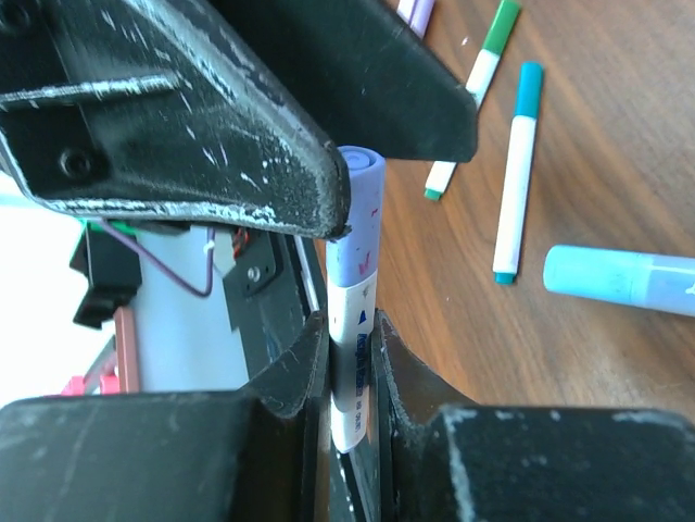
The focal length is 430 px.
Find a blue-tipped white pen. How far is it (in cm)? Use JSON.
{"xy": [522, 136], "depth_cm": 23.4}
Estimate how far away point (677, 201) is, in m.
0.188
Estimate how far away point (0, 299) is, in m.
0.831
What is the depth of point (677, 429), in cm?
3.3
